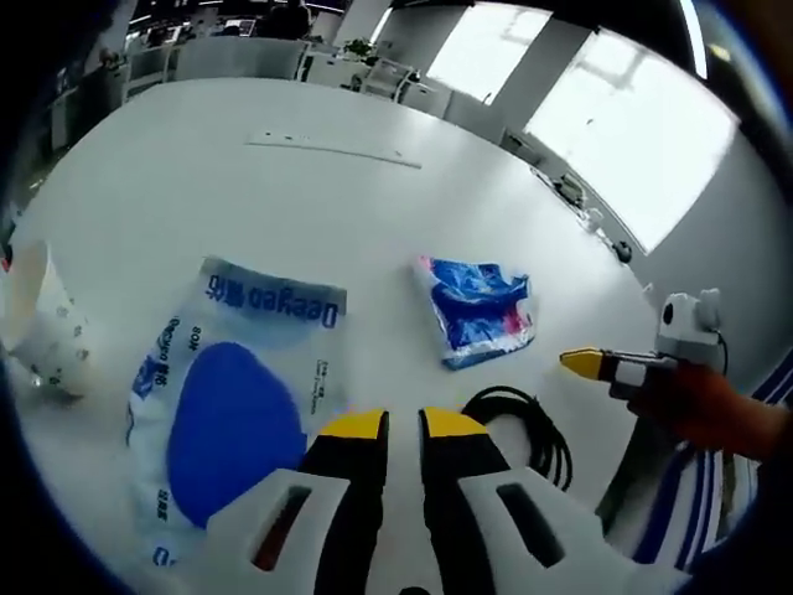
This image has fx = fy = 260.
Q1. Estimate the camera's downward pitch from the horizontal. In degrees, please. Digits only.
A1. 46

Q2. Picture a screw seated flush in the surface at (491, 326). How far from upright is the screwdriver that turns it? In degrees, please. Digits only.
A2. 15

